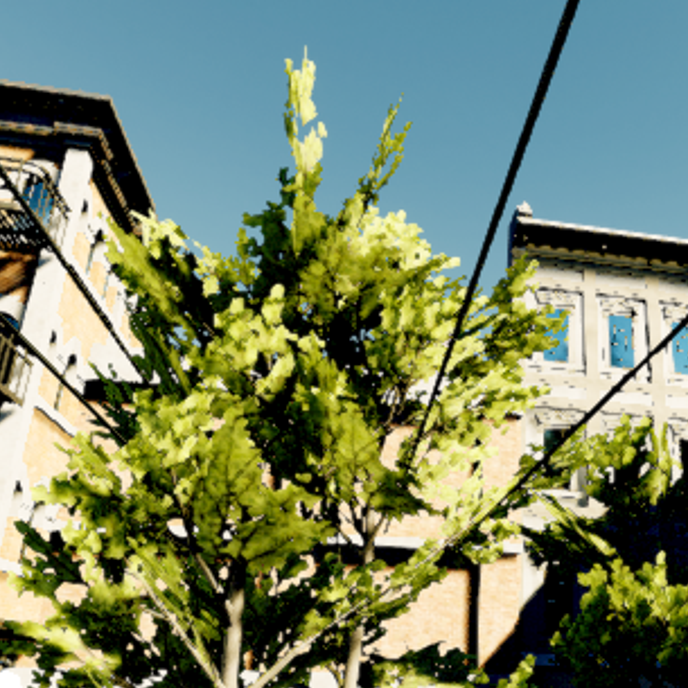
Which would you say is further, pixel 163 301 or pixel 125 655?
pixel 163 301

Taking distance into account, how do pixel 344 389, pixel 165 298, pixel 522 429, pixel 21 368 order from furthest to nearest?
pixel 522 429
pixel 21 368
pixel 165 298
pixel 344 389

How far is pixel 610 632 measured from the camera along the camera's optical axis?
19.9 feet

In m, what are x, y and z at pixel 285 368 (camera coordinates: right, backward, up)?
(-0.42, -5.95, -0.22)

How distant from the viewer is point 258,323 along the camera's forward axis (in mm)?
6002

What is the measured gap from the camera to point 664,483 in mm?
6610

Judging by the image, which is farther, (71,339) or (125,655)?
(71,339)

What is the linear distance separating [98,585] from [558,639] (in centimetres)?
378

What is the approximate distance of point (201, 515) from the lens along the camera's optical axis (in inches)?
222

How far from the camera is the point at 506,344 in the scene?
745 centimetres

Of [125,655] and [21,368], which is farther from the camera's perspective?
[21,368]

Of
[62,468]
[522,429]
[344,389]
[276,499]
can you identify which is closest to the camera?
[276,499]

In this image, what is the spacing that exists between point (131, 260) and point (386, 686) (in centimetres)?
464

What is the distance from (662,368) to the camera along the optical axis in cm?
1582

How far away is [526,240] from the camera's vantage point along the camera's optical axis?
1690 centimetres

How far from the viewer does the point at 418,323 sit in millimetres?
5904

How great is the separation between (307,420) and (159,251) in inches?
93.7

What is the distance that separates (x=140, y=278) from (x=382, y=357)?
2535mm

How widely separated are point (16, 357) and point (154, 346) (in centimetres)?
570

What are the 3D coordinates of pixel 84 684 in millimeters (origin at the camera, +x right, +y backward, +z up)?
(-1980, -5964, -2695)

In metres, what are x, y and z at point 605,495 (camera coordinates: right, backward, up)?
(2.58, -6.70, -1.50)

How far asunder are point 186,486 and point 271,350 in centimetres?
128

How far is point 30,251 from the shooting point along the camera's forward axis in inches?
507
